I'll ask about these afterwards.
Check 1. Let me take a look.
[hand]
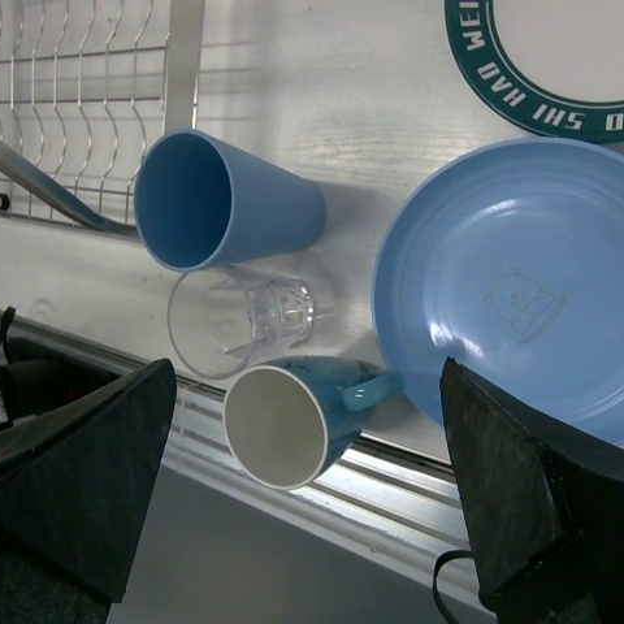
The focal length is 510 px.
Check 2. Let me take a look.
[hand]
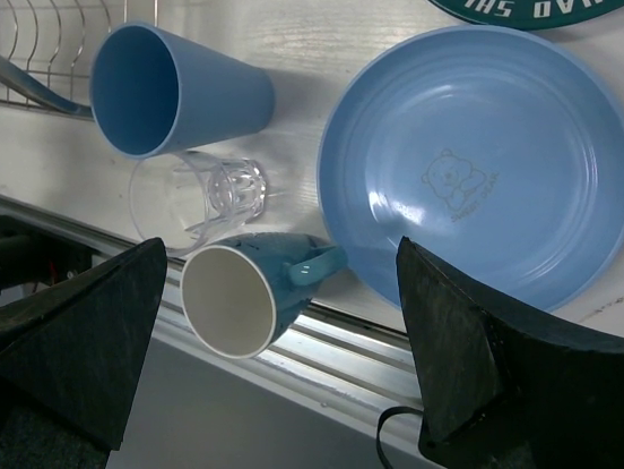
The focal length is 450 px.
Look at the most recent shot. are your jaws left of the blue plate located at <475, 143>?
yes
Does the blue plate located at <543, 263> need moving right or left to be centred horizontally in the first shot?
left
